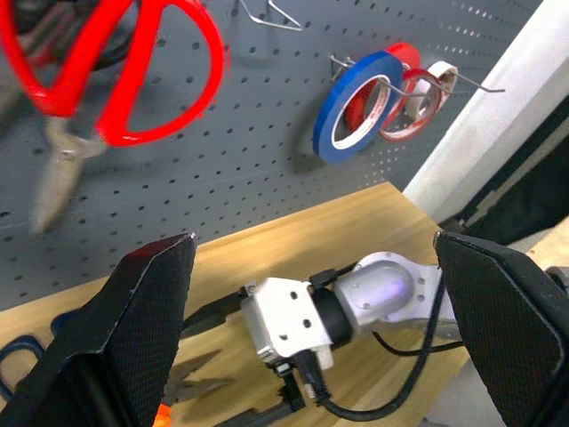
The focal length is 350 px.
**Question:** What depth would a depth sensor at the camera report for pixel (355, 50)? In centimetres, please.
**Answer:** Approx. 35.6cm

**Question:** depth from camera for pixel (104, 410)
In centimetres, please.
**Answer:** Approx. 6.0cm

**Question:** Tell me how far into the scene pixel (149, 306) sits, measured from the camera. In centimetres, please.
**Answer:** Approx. 7.2cm

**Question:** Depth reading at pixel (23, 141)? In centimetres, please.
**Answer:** Approx. 22.2cm

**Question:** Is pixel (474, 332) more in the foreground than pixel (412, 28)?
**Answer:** Yep

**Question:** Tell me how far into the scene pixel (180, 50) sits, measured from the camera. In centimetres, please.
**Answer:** Approx. 24.3cm

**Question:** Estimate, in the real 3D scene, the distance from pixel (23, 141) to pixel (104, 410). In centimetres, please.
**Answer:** Approx. 22.6cm

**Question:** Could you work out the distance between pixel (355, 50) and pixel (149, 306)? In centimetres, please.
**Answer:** Approx. 35.7cm

